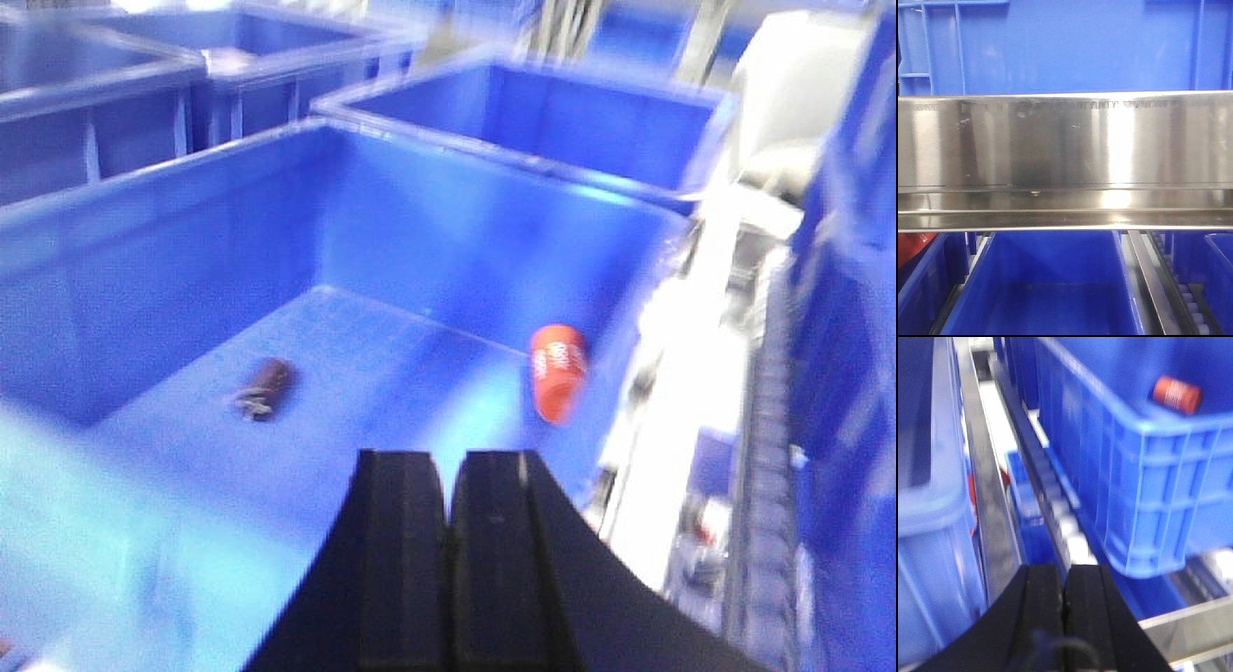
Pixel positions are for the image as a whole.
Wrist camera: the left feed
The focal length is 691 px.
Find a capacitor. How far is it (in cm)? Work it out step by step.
Position in the image: (263, 387)
Edge pixels: (253, 378), (280, 399)
Apparent span = √((280 - 253)² + (399 - 378)²) = 34 px
True span ≈ 2.5 cm
Depth = focal length × true span / apparent span = 691 × 2.5 / 34 = 50.8 cm
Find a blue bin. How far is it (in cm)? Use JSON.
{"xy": [421, 210], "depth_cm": 59.0}
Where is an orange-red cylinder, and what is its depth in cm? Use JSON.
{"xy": [559, 367], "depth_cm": 52.3}
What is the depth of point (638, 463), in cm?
48.1
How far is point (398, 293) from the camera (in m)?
0.634
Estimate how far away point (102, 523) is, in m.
0.220
